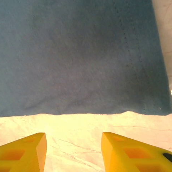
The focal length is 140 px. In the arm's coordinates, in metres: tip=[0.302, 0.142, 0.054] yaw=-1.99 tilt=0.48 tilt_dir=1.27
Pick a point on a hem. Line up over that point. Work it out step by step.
Hem: at (153, 71)
Spot straight below the gripper: (95, 103)
Offset right in the picture ~ 0.037 m
Offset up in the picture ~ 0.038 m
Picture right, in the arm's axes = (cos(yaw), sin(yaw)) = (cos(-1.99), sin(-1.99)) = (-0.407, -0.913)
Picture up, in the arm's axes = (-sin(yaw), cos(yaw)) = (0.913, -0.407)
Move = offset right * picture right + offset up * picture up = 0.037 * (-0.407, -0.913) + 0.038 * (0.913, -0.407) = (0.020, -0.049) m
Goal = tip + move = (0.302, 0.142) + (0.020, -0.049) = (0.322, 0.093) m
Length of the move = sqrt(0.020**2 + (-0.049)**2) = 0.053 m
Lined up before the move (within 0.02 m)? 0.053 >= 0.02, so no
